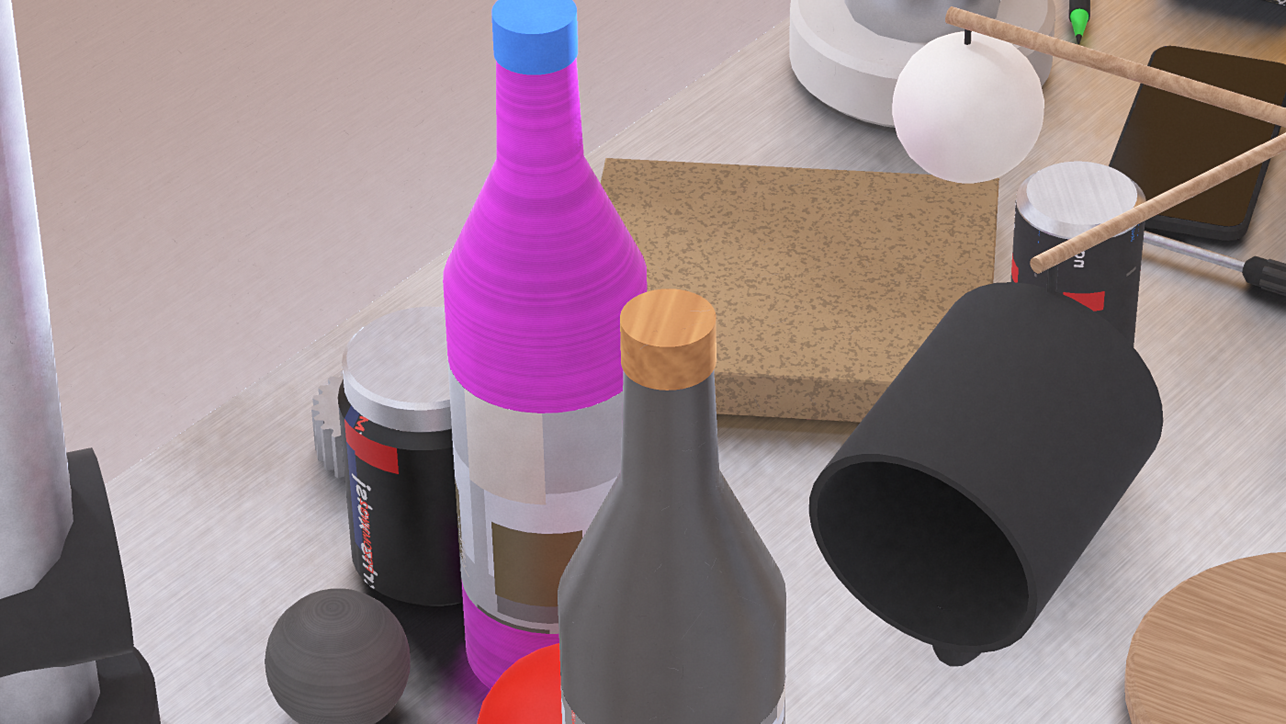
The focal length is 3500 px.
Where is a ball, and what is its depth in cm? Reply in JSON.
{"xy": [337, 659], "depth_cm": 134.0}
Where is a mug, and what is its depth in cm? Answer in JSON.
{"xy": [1005, 440], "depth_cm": 106.5}
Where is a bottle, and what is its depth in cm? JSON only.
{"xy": [671, 552], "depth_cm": 111.9}
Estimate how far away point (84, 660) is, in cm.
130.5
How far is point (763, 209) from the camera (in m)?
1.612
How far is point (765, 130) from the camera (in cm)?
170.4
